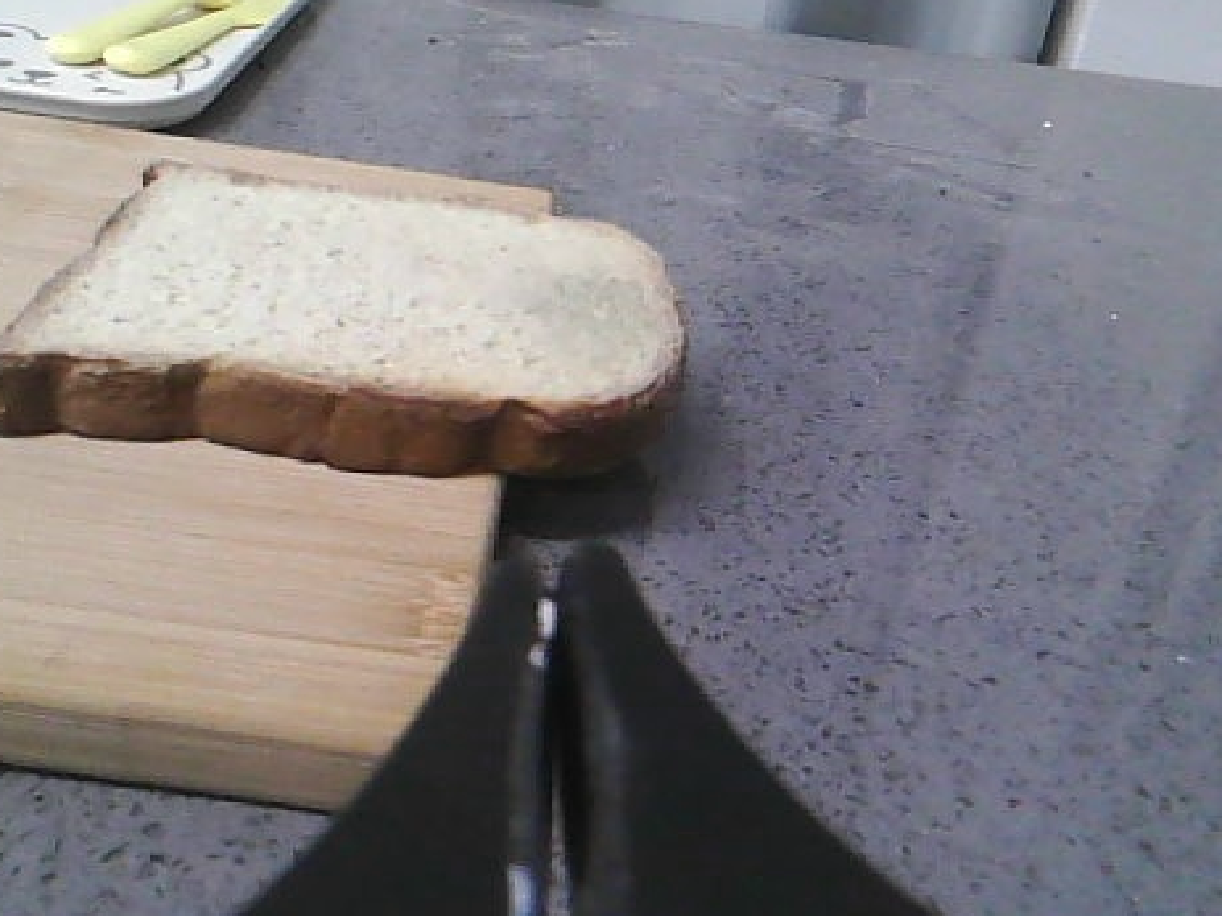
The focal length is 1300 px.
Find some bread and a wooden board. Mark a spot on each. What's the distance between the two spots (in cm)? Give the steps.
Bread: at (378, 333), depth ~ 27.6 cm
Wooden board: at (191, 616), depth ~ 21.4 cm
Offset across the image ~ 5.0 cm
Depth offset = 27.6 - 21.4 = 6.2 cm
Straight-line distance = sqrt(offset across the image**2 + depth offset**2) = sqrt(5.0**2 + 6.2**2) = 8.0 cm
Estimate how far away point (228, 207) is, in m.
0.326
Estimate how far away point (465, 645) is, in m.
0.095
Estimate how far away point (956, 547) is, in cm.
28.7
